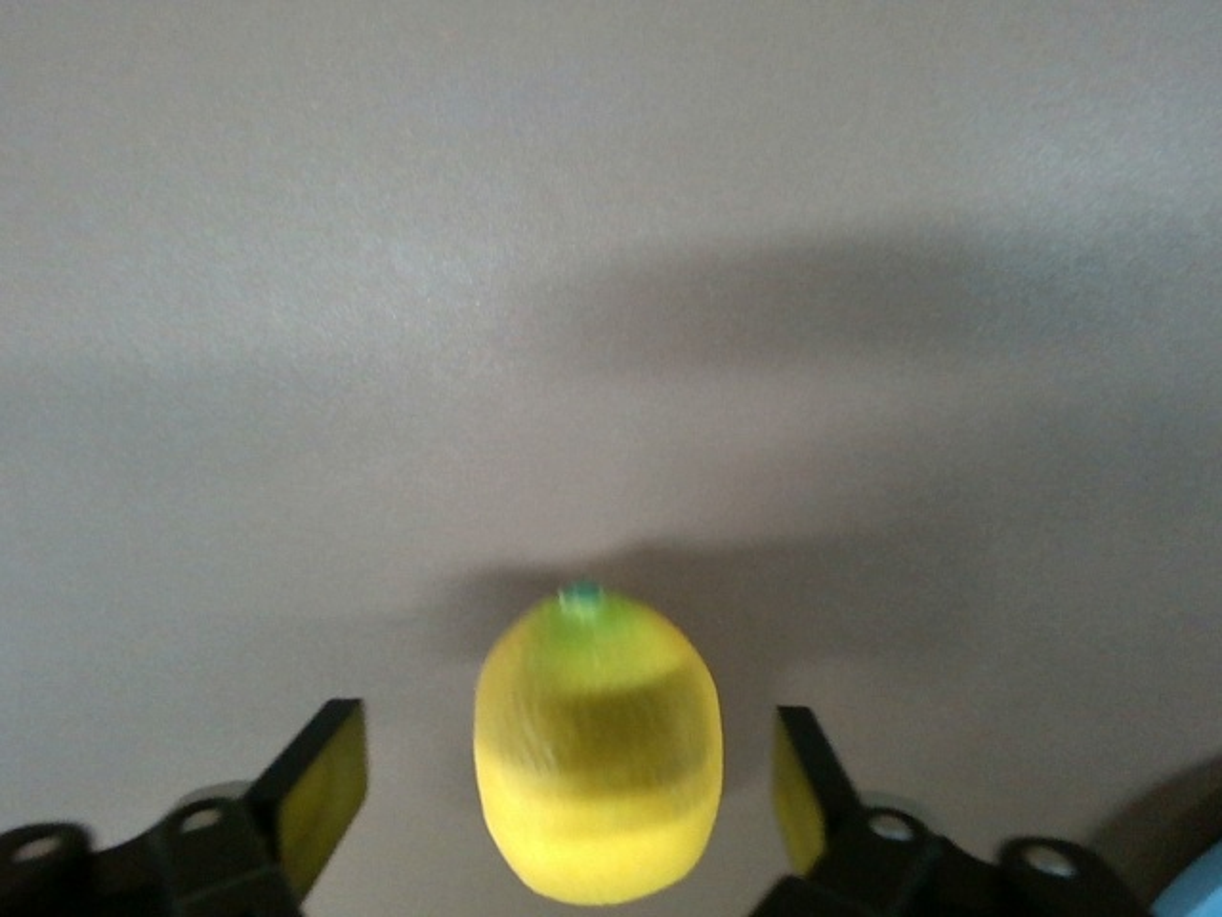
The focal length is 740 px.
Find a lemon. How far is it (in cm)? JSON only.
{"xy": [596, 698], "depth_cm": 15.0}
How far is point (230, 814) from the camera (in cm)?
10.8
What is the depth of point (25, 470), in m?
0.216
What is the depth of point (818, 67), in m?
0.181
